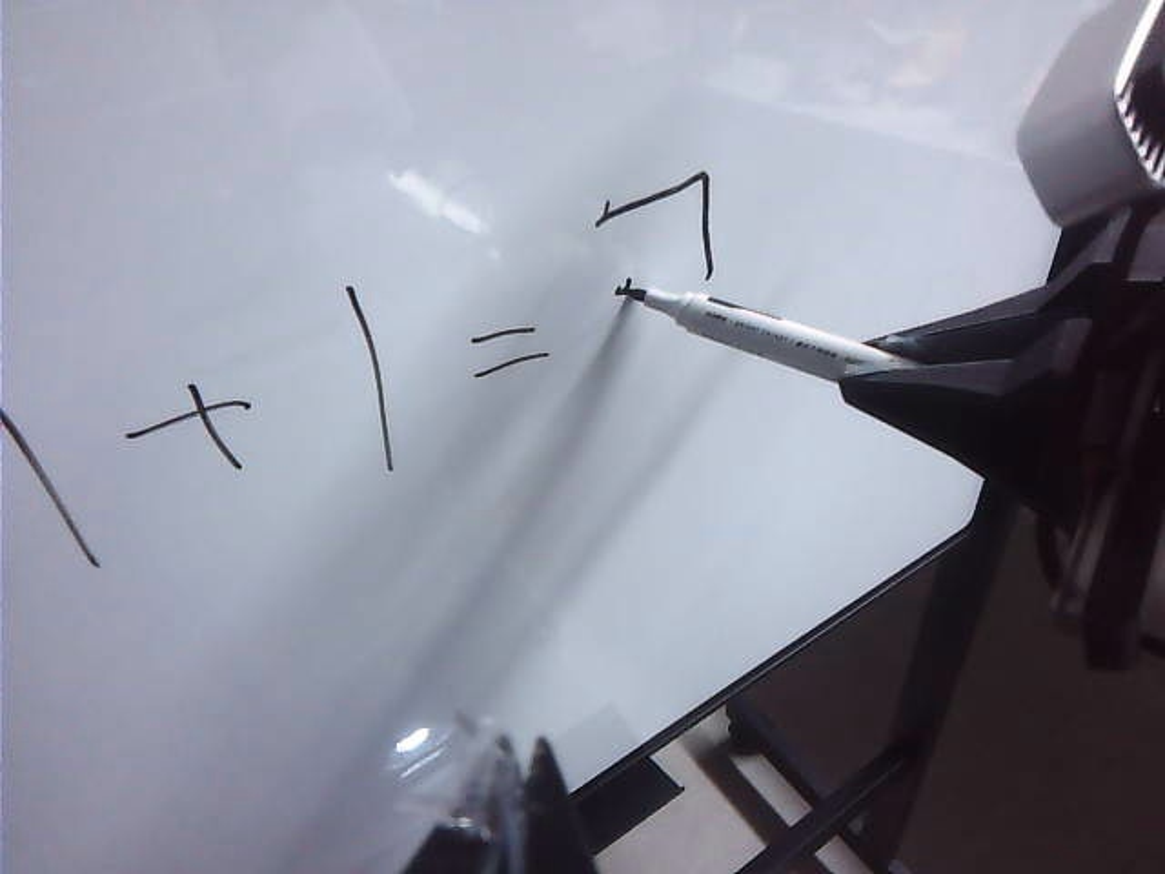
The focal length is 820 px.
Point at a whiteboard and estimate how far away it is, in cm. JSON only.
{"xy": [608, 519], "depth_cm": 38.1}
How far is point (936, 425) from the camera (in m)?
0.253
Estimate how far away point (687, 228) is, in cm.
32.0
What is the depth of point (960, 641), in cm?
74.9
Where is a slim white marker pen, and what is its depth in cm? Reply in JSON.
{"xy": [774, 337], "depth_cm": 28.9}
